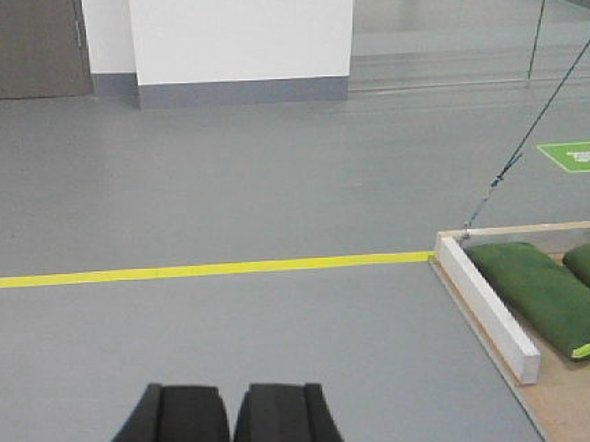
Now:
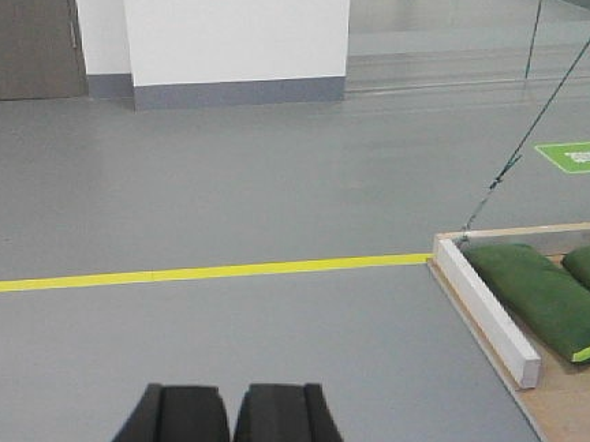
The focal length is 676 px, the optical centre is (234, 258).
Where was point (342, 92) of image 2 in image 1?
[345, 91]
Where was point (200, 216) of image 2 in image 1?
[203, 214]
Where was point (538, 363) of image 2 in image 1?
[538, 359]
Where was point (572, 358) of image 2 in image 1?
[572, 354]
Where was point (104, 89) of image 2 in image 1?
[109, 88]
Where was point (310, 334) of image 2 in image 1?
[313, 331]
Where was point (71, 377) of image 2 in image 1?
[76, 371]
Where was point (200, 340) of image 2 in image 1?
[203, 336]
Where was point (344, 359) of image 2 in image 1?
[346, 355]
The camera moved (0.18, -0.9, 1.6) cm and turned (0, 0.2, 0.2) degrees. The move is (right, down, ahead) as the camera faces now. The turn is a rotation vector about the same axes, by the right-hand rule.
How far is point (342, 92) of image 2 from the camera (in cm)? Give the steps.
Same point in image 1: (345, 91)
Lens distortion: small
Without the rotation = (345, 91) rotated by (0, -0.2, -0.2) degrees = (342, 91)
Disparity in y = 91 - 92 = -1 px, too small to triangulate
Depth by eye ≈ 307.9 cm
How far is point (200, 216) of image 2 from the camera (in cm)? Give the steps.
Same point in image 1: (203, 214)
Lens distortion: small
Without the rotation = (203, 214) rotated by (0, -0.2, -0.2) degrees = (200, 214)
Disparity in y = 214 - 216 = -2 px, too small to triangulate
Depth by eye ≈ 214.8 cm
